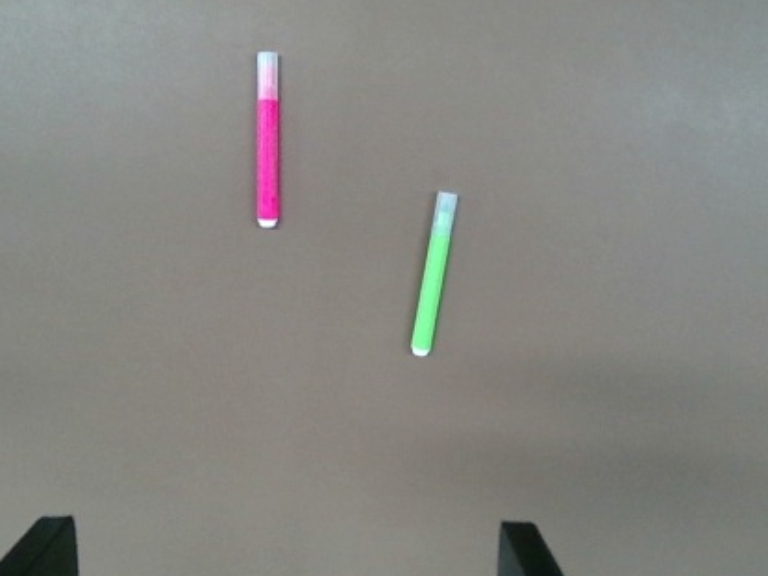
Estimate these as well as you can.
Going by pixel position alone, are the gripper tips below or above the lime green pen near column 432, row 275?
The gripper tips appear below the lime green pen near column 432, row 275 in the picture.
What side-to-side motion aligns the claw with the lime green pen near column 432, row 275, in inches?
Close to 3.3 inches right.
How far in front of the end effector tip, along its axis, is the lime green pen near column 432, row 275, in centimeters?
That'd be 40.6 centimeters.
